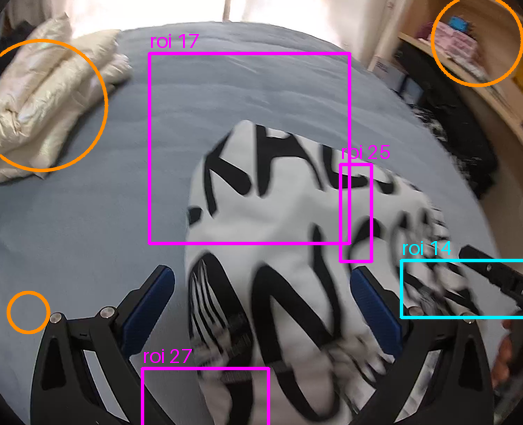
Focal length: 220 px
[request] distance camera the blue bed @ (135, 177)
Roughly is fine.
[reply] 22 cm
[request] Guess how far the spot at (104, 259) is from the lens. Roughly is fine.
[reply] 16 cm
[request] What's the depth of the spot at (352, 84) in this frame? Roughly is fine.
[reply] 51 cm
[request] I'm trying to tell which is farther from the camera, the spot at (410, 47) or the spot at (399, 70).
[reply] the spot at (399, 70)
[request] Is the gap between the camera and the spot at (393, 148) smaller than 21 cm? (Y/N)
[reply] N
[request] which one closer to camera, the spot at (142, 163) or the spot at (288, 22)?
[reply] the spot at (142, 163)
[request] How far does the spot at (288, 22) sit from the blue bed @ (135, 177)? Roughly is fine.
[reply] 130 cm
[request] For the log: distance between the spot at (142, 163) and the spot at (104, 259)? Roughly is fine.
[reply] 12 cm
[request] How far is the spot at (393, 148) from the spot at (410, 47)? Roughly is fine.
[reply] 108 cm
